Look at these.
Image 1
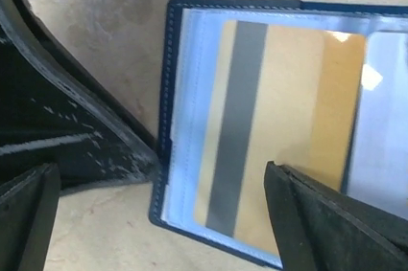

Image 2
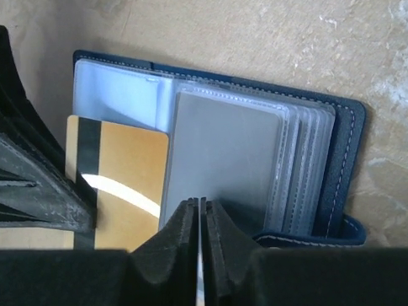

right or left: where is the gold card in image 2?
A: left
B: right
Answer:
A
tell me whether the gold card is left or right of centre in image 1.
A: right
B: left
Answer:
A
